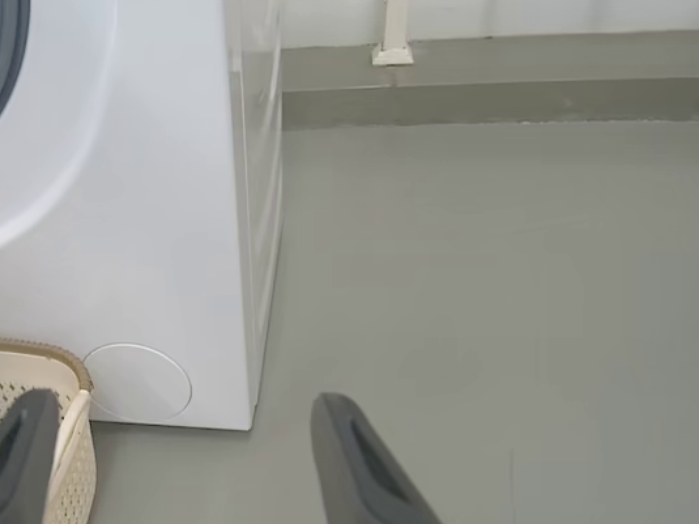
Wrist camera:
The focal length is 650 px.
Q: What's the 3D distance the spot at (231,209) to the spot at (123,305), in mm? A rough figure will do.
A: 134 mm
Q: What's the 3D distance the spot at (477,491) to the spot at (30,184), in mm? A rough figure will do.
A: 448 mm
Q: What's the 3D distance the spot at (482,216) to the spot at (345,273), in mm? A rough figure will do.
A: 227 mm
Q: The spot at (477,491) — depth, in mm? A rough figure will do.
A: 589 mm
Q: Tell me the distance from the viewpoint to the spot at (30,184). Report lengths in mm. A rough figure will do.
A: 460 mm
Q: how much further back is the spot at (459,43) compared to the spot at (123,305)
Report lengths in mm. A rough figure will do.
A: 815 mm
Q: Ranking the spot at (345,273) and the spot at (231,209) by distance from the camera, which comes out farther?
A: the spot at (345,273)
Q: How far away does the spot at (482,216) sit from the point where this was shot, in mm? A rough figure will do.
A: 966 mm
